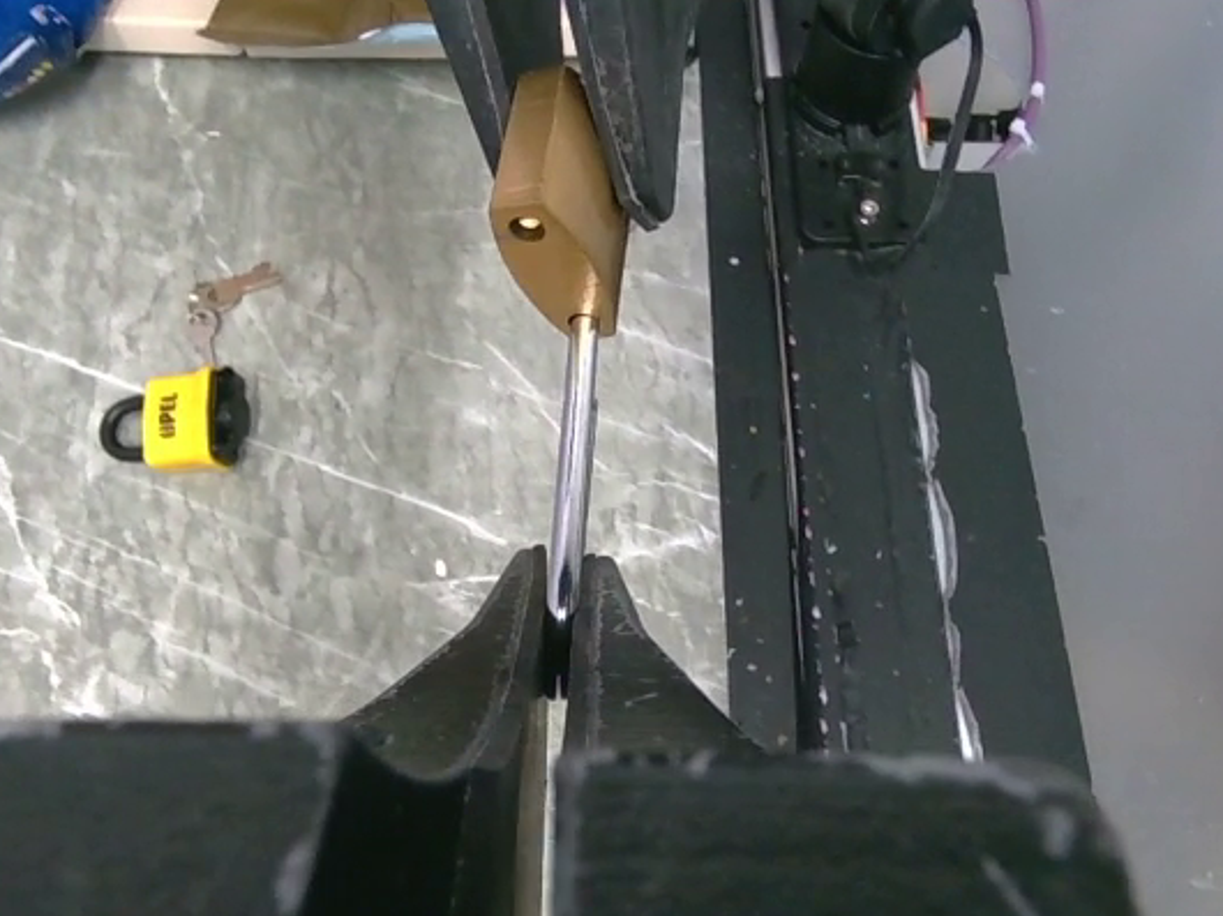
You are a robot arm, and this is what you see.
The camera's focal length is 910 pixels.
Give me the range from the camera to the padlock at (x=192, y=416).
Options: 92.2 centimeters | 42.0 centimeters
42.0 centimeters
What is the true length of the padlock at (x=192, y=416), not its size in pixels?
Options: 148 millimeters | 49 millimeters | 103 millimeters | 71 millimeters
71 millimeters
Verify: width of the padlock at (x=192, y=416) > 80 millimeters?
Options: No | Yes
No
